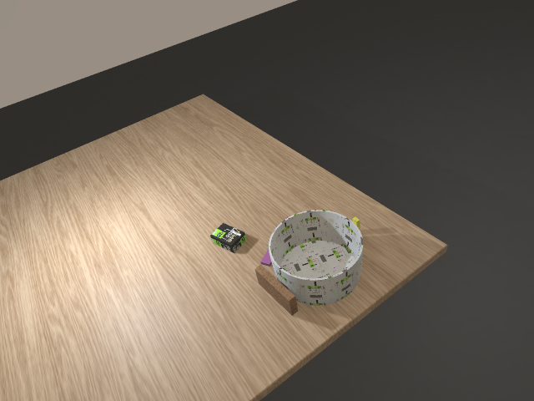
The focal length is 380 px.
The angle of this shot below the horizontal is 40 deg.
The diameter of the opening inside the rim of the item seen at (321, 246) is 22.7 cm.
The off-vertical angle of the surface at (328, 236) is 7 deg.
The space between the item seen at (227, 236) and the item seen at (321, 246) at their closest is 13.2 cm.
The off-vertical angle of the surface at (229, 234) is 90 deg.
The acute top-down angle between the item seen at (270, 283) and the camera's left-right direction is 51 deg.
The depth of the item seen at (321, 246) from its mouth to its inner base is 11.2 cm.
